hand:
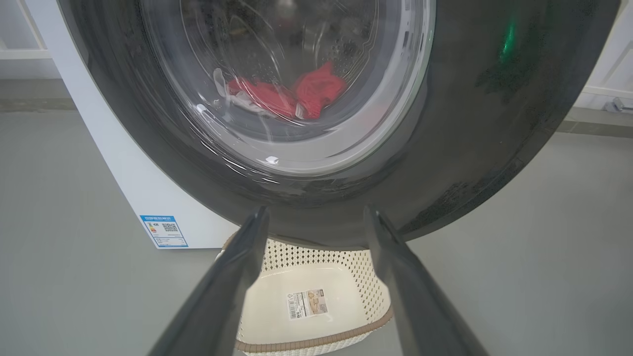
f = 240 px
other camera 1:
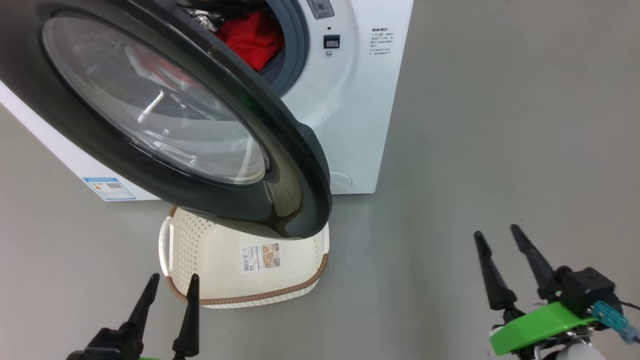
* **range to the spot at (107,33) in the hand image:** 24.7cm.
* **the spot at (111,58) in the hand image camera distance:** 26.0cm.
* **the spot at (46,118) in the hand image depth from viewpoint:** 92.7cm.
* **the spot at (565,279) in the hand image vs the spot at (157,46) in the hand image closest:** The spot at (157,46) in the hand image.
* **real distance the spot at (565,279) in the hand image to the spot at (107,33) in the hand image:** 100.7cm.
